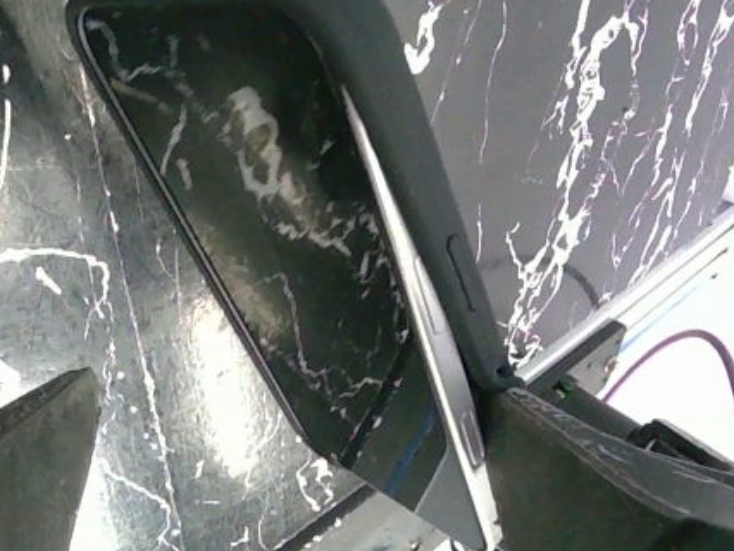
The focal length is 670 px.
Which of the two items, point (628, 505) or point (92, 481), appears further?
point (92, 481)

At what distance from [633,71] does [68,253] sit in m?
0.312

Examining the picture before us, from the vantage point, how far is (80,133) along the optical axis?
0.549 feet

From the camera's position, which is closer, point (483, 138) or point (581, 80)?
point (483, 138)

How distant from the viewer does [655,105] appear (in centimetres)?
41.2

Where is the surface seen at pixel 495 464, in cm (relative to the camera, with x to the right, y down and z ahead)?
(2.6, 3.8, 13.7)

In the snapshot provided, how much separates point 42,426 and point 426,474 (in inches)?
3.46

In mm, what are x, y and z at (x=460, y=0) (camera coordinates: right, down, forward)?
(33, -99, 250)

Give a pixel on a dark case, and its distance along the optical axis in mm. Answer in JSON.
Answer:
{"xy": [350, 37], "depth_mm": 86}

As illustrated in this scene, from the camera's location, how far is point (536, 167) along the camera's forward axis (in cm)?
34.6

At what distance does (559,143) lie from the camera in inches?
13.80

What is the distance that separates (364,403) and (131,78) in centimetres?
8.6

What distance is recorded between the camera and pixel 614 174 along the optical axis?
1.361ft

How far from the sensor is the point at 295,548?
0.346 meters

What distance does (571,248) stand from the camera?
419 millimetres

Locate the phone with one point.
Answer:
(262, 210)

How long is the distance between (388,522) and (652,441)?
0.168 m

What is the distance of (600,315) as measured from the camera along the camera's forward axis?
512 mm
